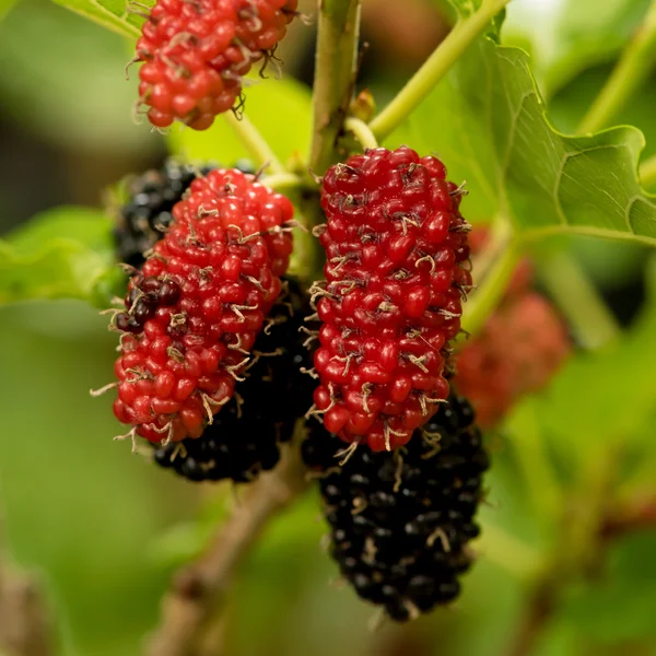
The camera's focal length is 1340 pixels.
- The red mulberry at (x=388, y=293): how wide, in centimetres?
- It measures about 1.2 cm.
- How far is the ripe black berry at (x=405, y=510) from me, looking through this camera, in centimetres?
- It's 11.8 cm away.
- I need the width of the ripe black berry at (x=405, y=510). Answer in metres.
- Approximately 0.016 m.
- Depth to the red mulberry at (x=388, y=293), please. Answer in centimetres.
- I'd estimate 10.6 cm.
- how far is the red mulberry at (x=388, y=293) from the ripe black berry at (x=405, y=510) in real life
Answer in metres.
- My estimate is 0.023 m.
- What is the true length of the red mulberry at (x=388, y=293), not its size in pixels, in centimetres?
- It measures roughly 2.4 cm.
